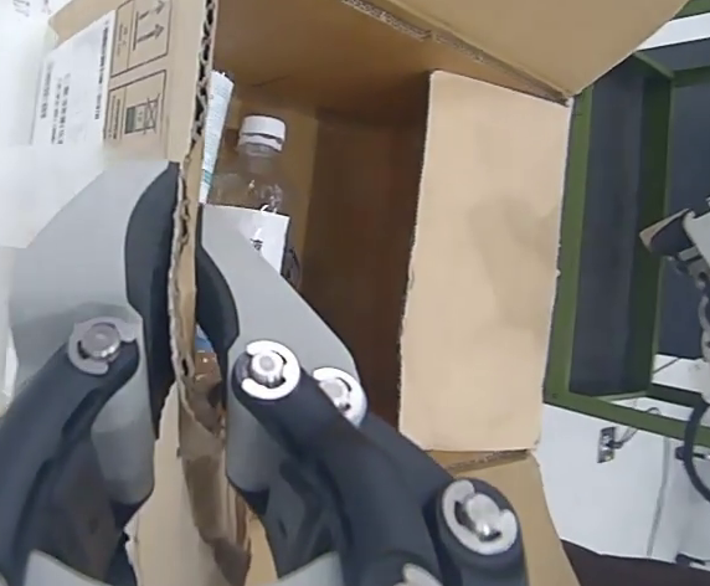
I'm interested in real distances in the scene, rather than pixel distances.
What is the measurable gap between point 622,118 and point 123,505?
4.360 ft

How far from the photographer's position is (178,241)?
10.7 cm

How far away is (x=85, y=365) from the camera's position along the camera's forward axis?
80mm

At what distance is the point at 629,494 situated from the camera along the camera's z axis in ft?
8.884

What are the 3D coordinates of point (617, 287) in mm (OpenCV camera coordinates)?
(497, -16, 1309)

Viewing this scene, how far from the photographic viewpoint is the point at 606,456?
2.493 meters

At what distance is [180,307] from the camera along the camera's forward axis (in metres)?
0.106

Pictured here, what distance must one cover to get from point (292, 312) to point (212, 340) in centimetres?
1.5

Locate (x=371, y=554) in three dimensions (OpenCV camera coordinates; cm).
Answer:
(0.1, 2.8, 7.1)

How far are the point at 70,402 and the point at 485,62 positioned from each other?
0.293 meters

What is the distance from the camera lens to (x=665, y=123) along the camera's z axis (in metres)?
1.341

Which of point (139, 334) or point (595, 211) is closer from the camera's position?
point (139, 334)

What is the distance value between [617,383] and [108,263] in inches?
52.99

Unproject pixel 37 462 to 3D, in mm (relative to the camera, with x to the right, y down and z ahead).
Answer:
(-39, 22, 70)

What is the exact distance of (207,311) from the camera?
0.105 metres

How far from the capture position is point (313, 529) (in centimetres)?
8.3

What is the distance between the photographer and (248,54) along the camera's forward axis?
31.3cm

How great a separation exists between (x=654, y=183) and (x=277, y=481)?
56.20 inches

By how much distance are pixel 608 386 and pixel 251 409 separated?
1.314 metres
